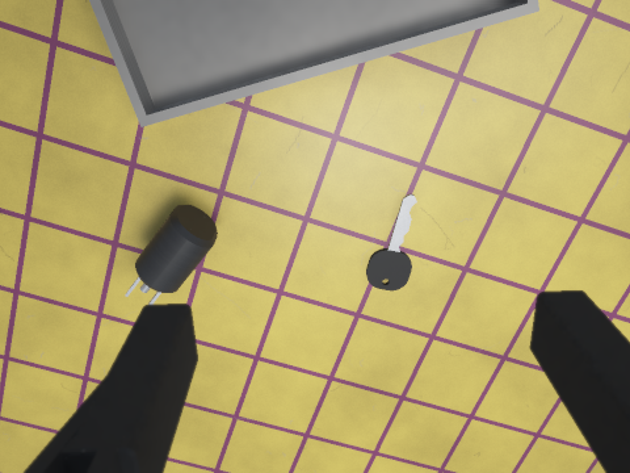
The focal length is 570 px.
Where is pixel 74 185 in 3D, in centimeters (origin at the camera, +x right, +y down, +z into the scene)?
(-12.9, -2.7, 30.4)

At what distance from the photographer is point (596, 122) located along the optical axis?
0.29 metres

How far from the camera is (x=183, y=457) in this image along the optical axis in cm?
37.9

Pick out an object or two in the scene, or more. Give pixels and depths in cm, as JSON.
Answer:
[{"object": "plug", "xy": [175, 251], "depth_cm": 27.9}, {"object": "key", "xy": [393, 256], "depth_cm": 31.7}]

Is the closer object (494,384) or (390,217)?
(390,217)

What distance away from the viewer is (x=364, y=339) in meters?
0.34

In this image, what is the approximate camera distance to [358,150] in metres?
0.30

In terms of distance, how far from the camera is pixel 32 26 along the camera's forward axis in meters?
0.27

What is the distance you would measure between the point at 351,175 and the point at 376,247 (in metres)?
0.04

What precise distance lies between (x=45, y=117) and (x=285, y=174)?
12.5cm

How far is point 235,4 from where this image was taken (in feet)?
0.87

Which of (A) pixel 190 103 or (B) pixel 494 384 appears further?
(B) pixel 494 384

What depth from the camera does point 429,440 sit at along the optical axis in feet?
1.23

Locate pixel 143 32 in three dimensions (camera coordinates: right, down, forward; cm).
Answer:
(-8.1, -9.7, 27.0)

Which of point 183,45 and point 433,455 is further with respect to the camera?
point 433,455

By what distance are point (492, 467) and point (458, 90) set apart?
0.26m

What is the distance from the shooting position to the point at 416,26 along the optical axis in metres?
0.27
